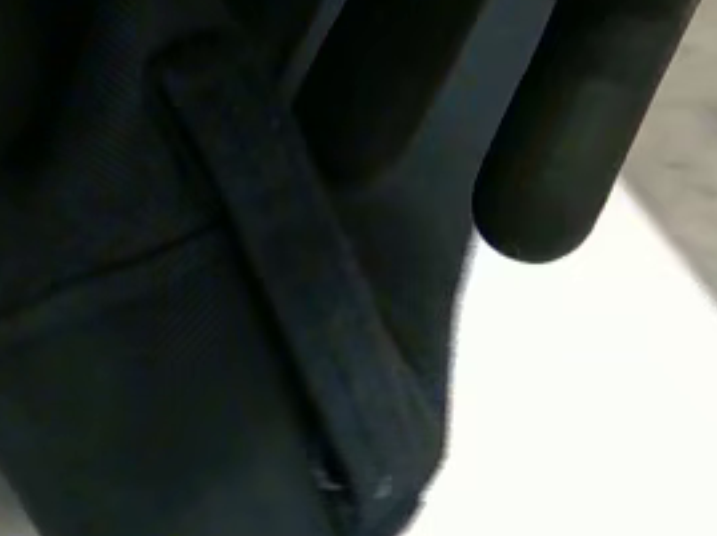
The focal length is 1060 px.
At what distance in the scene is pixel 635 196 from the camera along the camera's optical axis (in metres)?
0.621

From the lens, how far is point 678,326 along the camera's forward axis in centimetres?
56.8

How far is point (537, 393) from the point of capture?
45.1 centimetres

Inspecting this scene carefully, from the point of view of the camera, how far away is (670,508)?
475mm

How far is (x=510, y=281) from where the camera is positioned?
482mm

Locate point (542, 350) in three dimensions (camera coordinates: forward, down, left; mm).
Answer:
(469, 35, -78)

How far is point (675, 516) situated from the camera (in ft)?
1.562

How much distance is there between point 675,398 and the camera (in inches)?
20.74

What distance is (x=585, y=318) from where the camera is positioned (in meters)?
0.509

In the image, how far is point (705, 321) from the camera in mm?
593
